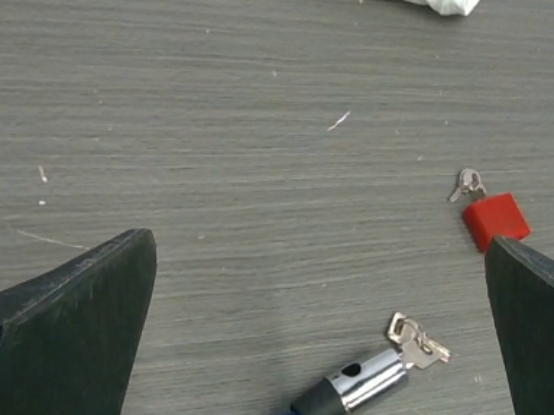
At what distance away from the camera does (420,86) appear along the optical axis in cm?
41.6

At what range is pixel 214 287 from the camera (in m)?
0.317

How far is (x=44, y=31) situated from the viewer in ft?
1.207

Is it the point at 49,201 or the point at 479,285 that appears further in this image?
the point at 479,285

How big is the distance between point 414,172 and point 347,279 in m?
0.095

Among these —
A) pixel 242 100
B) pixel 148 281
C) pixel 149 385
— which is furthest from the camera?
pixel 242 100

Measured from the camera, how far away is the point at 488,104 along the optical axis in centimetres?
42.2

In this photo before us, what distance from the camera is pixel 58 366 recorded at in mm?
102

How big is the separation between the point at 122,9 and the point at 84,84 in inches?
2.69

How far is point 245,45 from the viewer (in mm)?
397

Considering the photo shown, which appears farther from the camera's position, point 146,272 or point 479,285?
point 479,285

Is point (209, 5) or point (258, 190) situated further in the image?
point (209, 5)

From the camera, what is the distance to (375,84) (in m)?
0.407

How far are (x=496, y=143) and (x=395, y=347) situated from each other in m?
0.180

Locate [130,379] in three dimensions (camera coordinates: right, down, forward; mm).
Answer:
(-71, 84, 288)

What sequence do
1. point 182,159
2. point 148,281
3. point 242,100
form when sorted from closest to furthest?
point 148,281, point 182,159, point 242,100

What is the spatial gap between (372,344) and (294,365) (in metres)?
0.047

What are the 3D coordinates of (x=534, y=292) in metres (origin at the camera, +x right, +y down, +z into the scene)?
(0.052, 0.017, 0.112)

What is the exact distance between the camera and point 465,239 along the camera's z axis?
0.363 m

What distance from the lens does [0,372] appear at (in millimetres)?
84

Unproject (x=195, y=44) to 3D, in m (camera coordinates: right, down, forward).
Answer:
(-0.055, -0.112, 0.389)

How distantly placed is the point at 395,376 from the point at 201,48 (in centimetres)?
24.5

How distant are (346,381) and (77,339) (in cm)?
19.9
